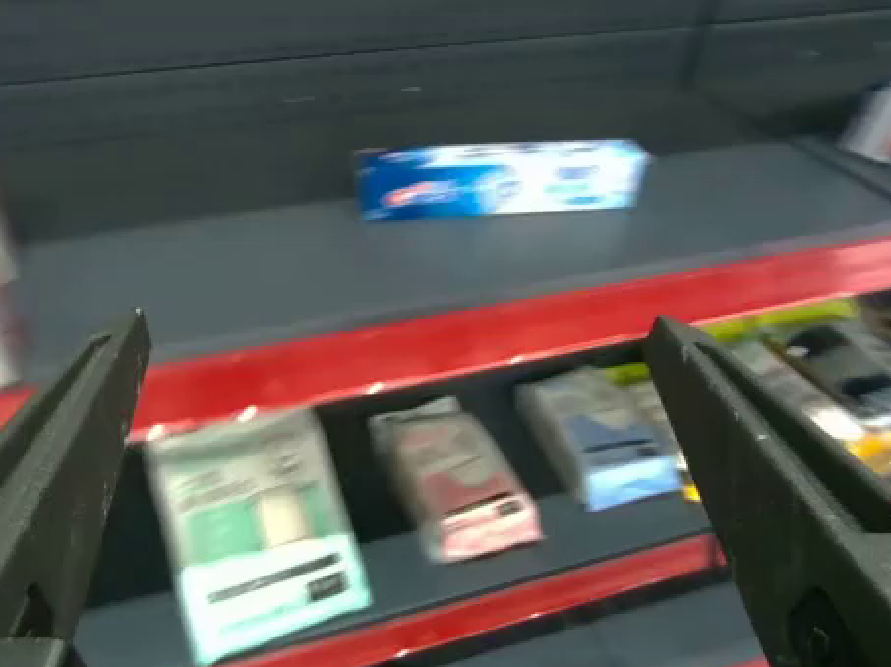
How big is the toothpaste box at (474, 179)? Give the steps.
True size ≈ 20.2 cm
Endpoints: (360, 186), (643, 171)
Size in the image = √((643 - 360)² + (186 - 171)²) = 283 px
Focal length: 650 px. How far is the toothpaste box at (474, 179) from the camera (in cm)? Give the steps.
Distance from the camera = focal length × true size / size in the image = 650 × 20.2 / 283 = 46.4 cm
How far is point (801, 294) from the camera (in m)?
0.453
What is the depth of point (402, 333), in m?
0.391
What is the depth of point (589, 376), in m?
0.901
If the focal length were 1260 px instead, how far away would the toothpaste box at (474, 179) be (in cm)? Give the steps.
Distance from the camera = focal length × true size / size in the image = 1260 × 20.2 / 283 = 89.9 cm
